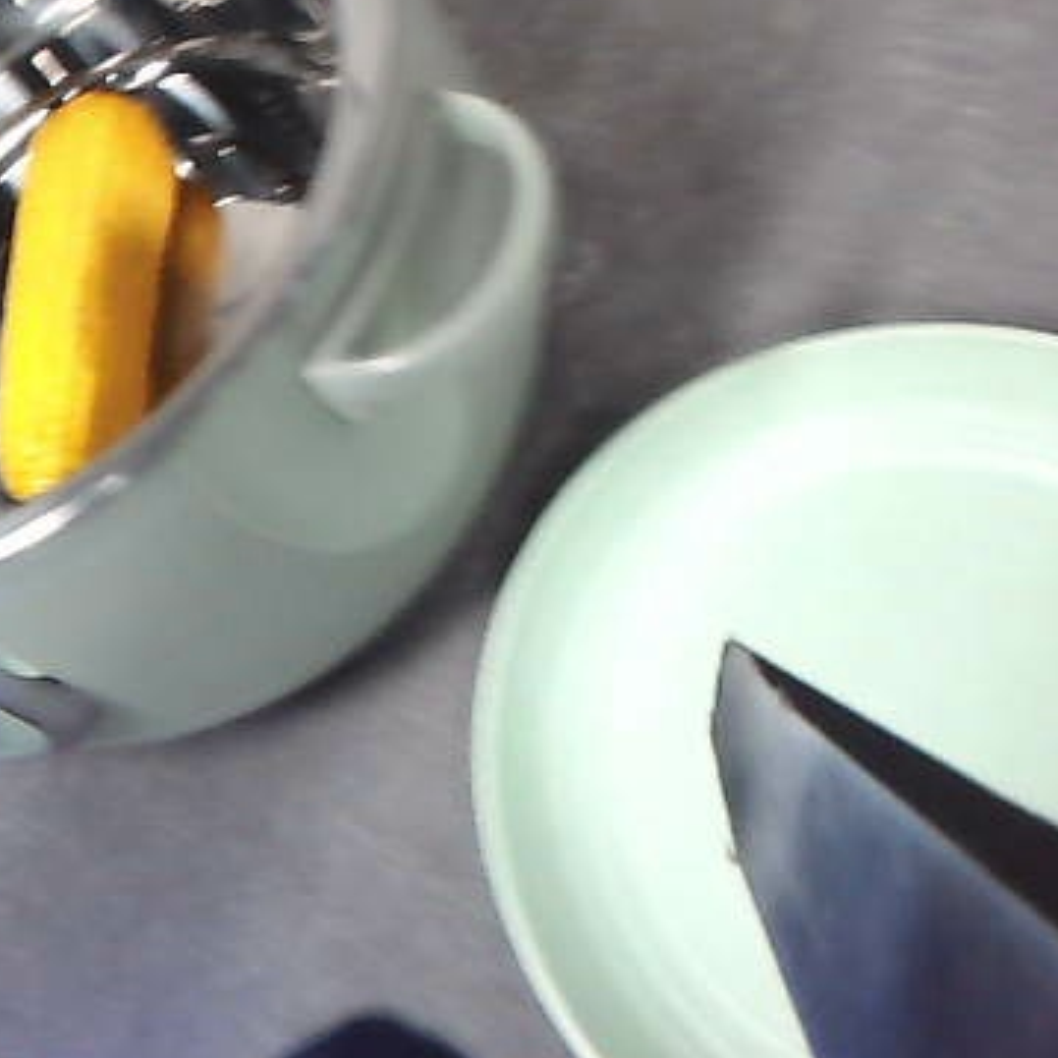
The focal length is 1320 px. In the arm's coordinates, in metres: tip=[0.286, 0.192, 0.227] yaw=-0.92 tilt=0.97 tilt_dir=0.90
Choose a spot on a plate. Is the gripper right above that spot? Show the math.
Plate: pixel (994, 534)
Going straight down, the gripper lands at: (659, 998)
Gap right in the picture ≈ 0.092 m
Gap up in the picture ≈ 0.097 m
Picture right, in the arm's axes = (cos(yaw), sin(yaw)) = (cos(-0.92), sin(-0.92)) = (0.606, -0.796)
Picture up, in the arm's axes = (-sin(yaw), cos(yaw)) = (0.796, 0.606)
Move = gap right · picture right + gap up · picture up = 0.092 · (0.606, -0.796) + 0.097 · (0.796, 0.606) = (0.133, -0.014) m
New position = tip + move = (0.286, 0.192) + (0.133, -0.014) = (0.419, 0.178) m
Length of the move = √(0.133² + (-0.014)²) = 0.134 m
Lined up (within 0.02 m)? 0.134 ≥ 0.02, so no
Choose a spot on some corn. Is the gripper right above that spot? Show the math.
Corn: pixel (98, 204)
Going straight down, the gripper lands at: (659, 998)
Gap right in the picture ≈ -0.119 m
Gap up in the picture ≈ 0.196 m
Picture right, in the arm's axes = (cos(yaw), sin(yaw)) = (cos(-0.92), sin(-0.92)) = (0.606, -0.796)
Picture up, in the arm's axes = (-sin(yaw), cos(yaw)) = (0.796, 0.606)
Move = gap right · picture right + gap up · picture up = -0.119 · (0.606, -0.796) + 0.196 · (0.796, 0.606) = (0.084, 0.214) m
New position = tip + move = (0.286, 0.192) + (0.084, 0.214) = (0.370, 0.406) m
Length of the move = √(0.084² + 0.214²) = 0.230 m
Lined up (within 0.02 m)? 0.230 ≥ 0.02, so no
